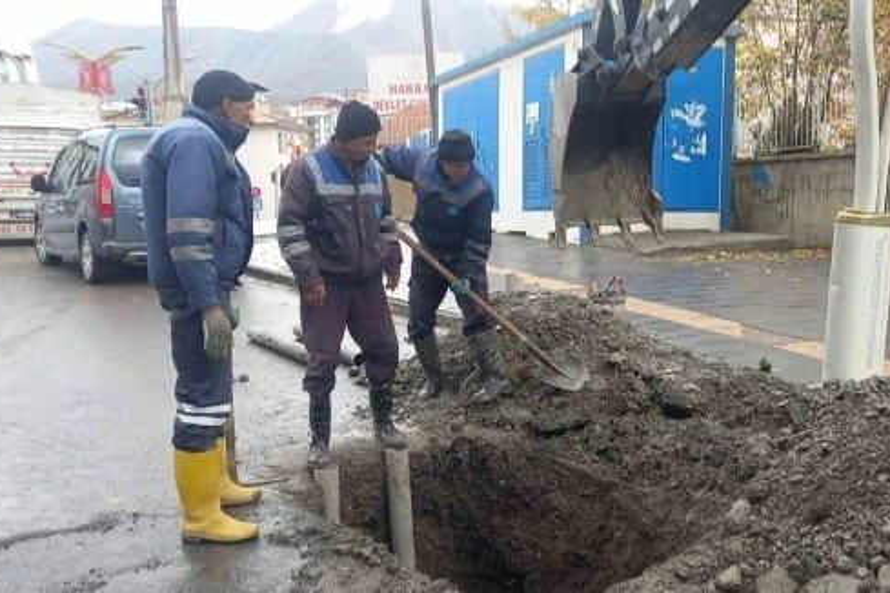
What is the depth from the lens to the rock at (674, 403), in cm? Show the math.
Edge pixels: (654, 401), (697, 401)
True size parallel to the image plane: about 20.9 cm
Size in the image = 697 - 654 = 43 px
Focal length: about 1000 px
Distance = focal length * true size / size in the image = 1000 * 20.9 / 43 = 486.0 cm
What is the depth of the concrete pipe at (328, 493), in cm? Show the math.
Edge pixels: (324, 466), (338, 523)
True size parallel to the image plane: about 25.6 cm
Size in the image = sqrt((338 - 324)^2 + (523 - 466)^2) = 59 px
Distance = focal length * true size / size in the image = 1000 * 25.6 / 59 = 433.9 cm
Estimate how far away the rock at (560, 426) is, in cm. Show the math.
Edge pixels: (529, 429), (591, 418)
True size parallel to the image plane: about 32.0 cm
Size in the image = sqrt((591 - 529)^2 + (429 - 418)^2) = 63 px
Distance = focal length * true size / size in the image = 1000 * 32.0 / 63 = 507.9 cm
